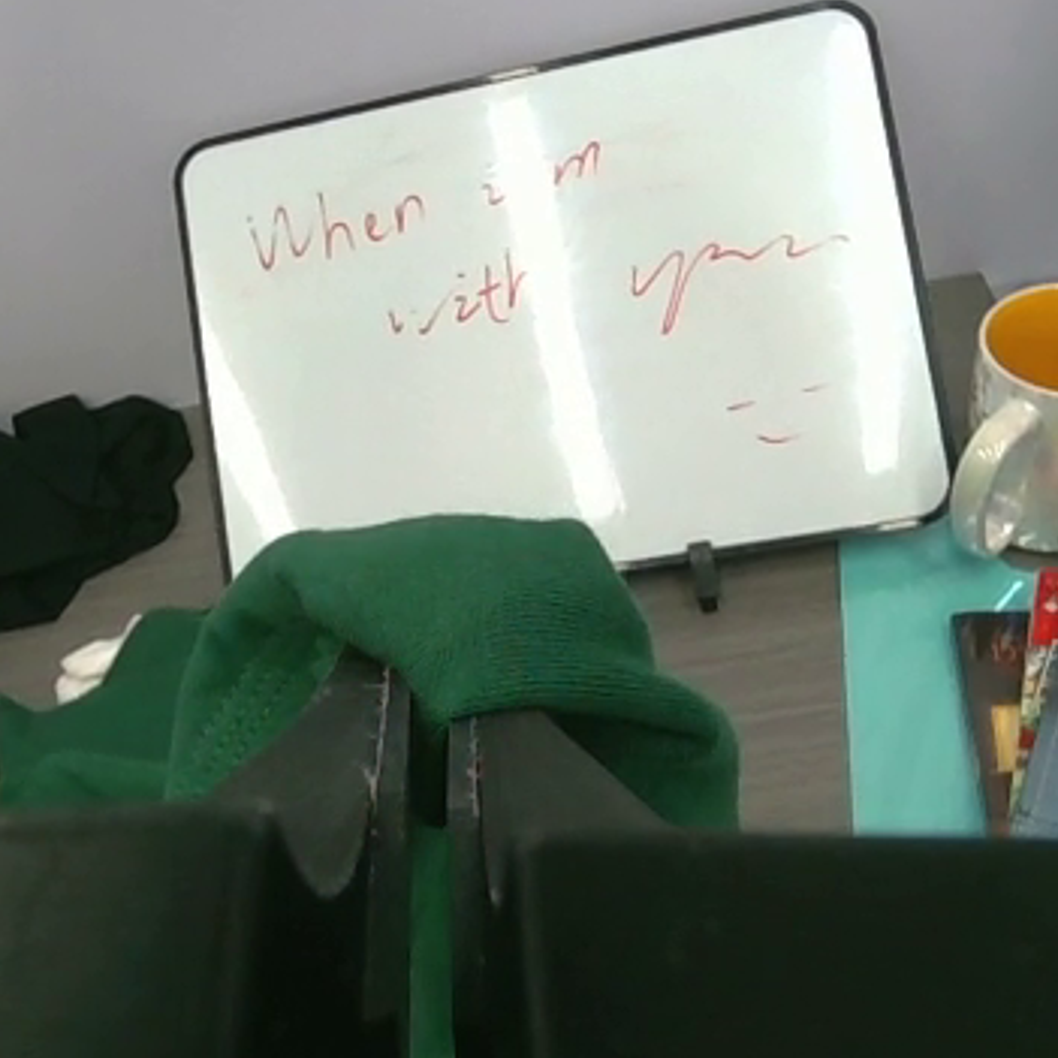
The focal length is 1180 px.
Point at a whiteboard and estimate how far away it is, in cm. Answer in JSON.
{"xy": [607, 287], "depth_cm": 66.9}
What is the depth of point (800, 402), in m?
0.647
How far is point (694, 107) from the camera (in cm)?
66.5
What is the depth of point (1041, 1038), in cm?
3.1
